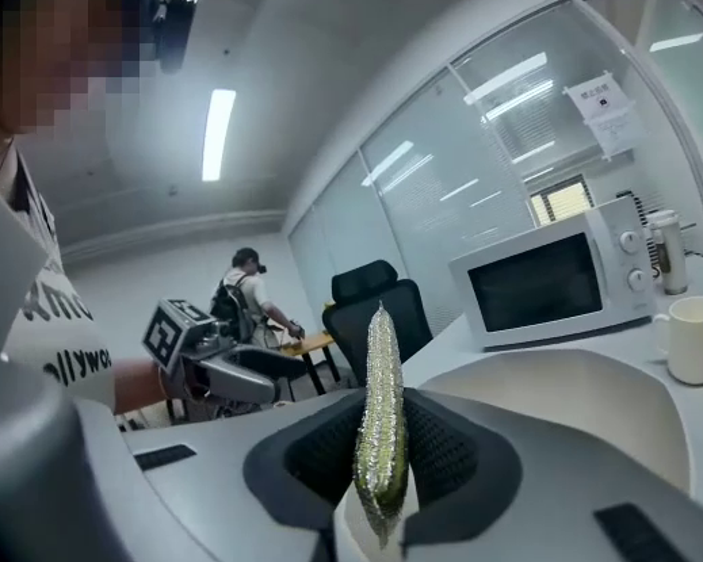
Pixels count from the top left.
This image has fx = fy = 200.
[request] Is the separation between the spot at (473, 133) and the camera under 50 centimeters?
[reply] Nope
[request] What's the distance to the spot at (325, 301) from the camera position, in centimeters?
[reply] 316.8 centimeters
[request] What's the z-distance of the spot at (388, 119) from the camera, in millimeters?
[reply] 1579 millimeters
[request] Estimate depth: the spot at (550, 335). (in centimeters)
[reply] 30.9 centimeters
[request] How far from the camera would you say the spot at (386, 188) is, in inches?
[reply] 70.3 inches
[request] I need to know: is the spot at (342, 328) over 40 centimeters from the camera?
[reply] Yep
